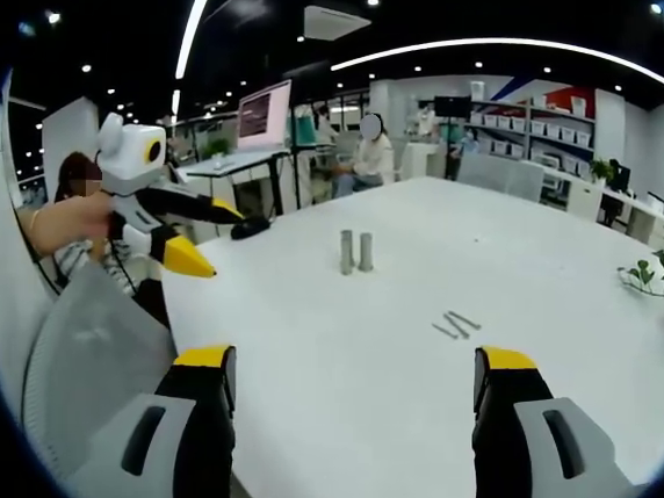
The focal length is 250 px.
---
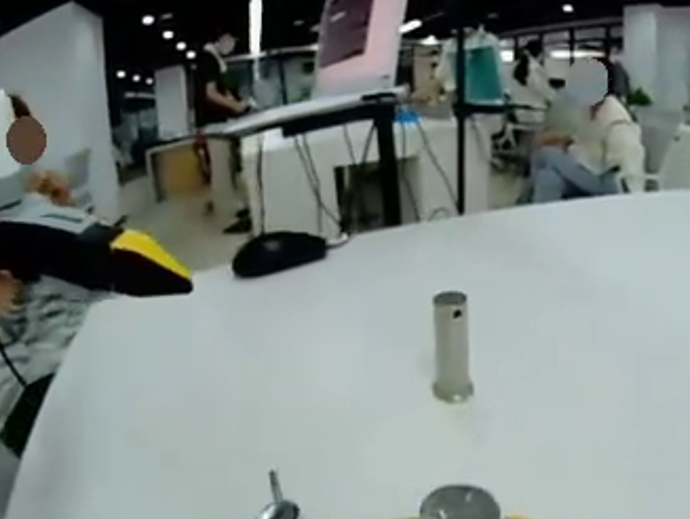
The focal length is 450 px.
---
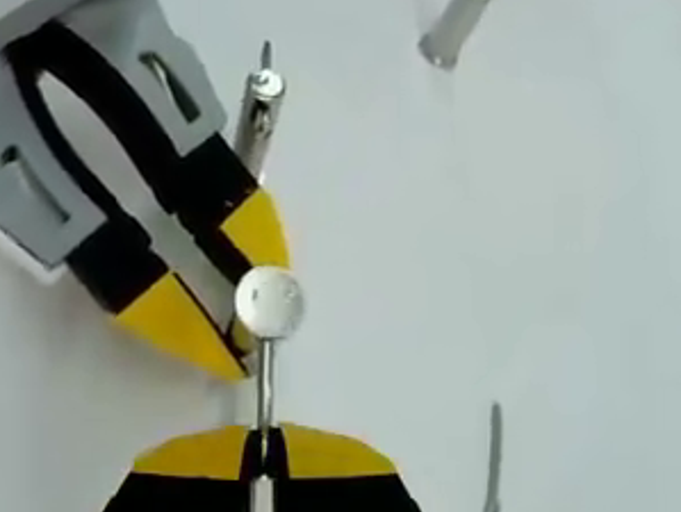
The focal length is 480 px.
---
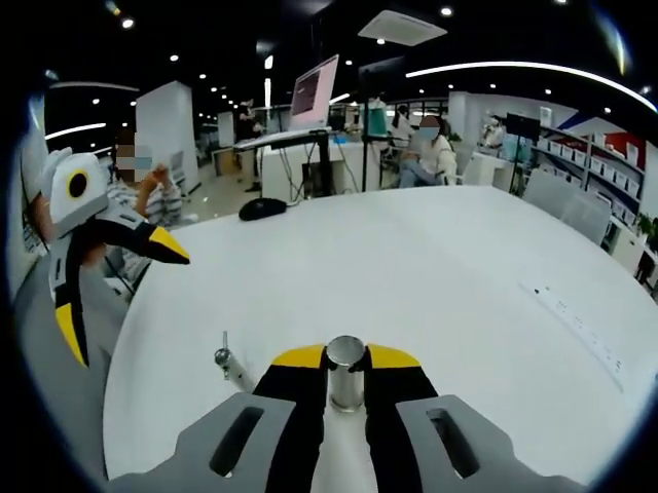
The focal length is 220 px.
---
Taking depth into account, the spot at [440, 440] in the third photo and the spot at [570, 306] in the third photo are 0.1 meters apart.
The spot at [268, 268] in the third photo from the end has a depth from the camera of 0.5 meters.
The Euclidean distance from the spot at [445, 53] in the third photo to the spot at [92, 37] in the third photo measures 0.2 meters.
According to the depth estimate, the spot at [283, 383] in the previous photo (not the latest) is 0.2 meters from the camera.
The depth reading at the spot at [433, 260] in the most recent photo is 0.3 meters.
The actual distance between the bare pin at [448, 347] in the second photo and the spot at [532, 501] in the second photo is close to 0.1 meters.
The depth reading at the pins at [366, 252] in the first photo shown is 0.4 meters.
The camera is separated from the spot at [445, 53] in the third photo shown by 0.3 meters.
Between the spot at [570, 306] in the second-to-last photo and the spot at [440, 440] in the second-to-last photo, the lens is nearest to the spot at [440, 440] in the second-to-last photo.
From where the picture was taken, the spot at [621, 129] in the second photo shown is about 1.7 meters away.
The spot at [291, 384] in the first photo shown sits 0.2 meters from the camera.
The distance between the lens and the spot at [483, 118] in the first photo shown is 4.0 meters.
